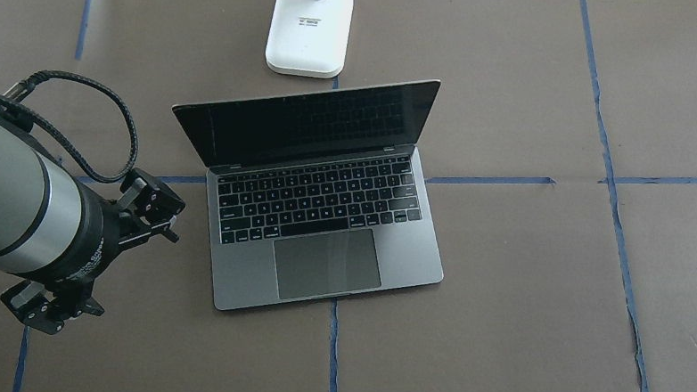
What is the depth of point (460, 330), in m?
0.821
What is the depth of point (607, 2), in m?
1.016
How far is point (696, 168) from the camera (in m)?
0.906
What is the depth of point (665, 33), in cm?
99.4
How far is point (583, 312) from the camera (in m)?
0.829
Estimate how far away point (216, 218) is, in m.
0.865
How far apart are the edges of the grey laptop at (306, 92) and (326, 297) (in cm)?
30.6
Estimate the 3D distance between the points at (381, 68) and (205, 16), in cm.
29.6
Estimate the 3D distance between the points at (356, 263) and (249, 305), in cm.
15.4
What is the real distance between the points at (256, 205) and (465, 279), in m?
0.306
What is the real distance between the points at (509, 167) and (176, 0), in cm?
60.0
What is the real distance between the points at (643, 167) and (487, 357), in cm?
37.1
